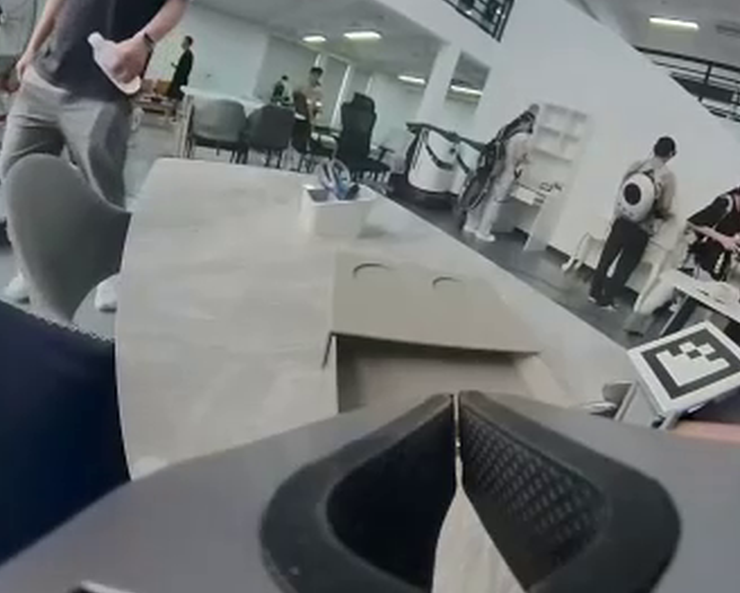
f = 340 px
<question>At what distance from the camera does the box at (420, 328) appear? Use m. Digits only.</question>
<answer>0.366</answer>
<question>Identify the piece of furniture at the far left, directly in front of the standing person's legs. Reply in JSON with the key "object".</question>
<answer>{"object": "chair"}</answer>
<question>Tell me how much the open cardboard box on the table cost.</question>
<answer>Can't tell from the photo</answer>
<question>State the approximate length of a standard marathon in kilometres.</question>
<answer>About 42.2 km</answer>
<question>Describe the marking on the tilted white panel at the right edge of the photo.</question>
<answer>A black-and-white square marker pattern</answer>
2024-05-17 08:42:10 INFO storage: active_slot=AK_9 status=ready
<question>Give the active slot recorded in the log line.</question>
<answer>AK_9</answer>
